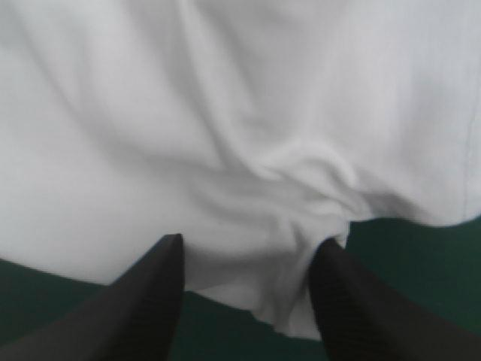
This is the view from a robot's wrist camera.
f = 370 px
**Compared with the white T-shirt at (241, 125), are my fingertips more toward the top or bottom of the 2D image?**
bottom

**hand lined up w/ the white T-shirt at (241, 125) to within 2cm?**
no

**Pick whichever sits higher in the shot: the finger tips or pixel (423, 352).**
the finger tips

